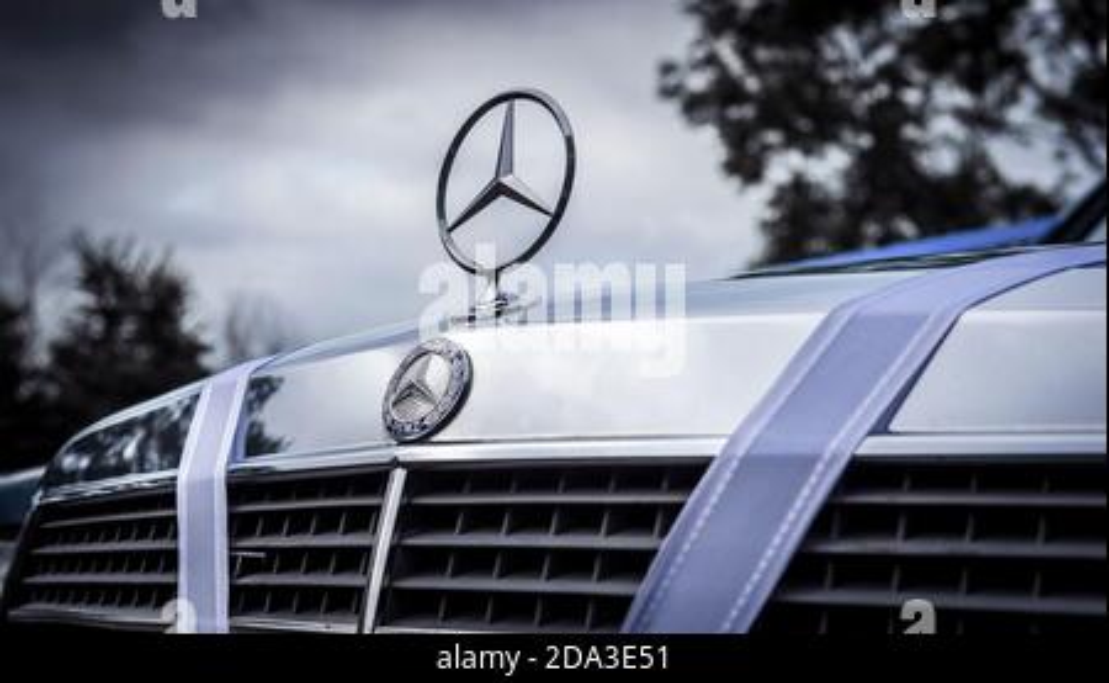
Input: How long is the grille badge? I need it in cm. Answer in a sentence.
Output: The real-world length of the grille badge comes to approximately 5.2 centimetres.
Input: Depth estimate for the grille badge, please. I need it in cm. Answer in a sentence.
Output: Seen from the camera, the grille badge lies at a depth of 80.1 centimetres.
